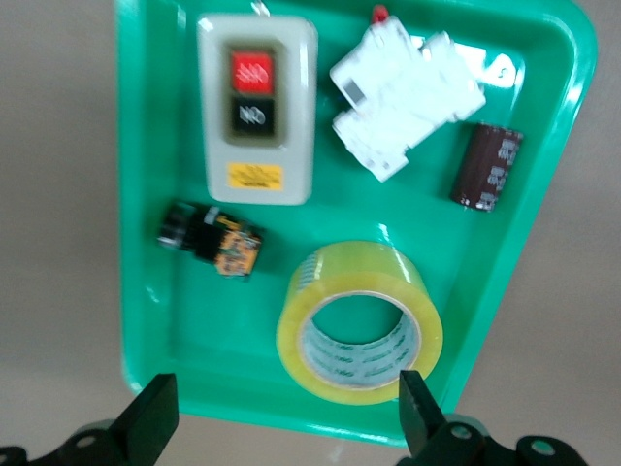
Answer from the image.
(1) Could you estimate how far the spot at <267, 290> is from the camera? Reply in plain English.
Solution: Roughly 11.7 inches.
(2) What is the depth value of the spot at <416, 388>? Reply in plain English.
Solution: The depth is 5.2 inches.
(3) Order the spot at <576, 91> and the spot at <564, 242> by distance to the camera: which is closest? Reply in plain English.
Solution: The nearer one is the spot at <576, 91>.
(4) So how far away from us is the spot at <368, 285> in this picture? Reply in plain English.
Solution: The depth is 9.4 inches.
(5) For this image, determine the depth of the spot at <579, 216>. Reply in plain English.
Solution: Depth: 10.4 inches.
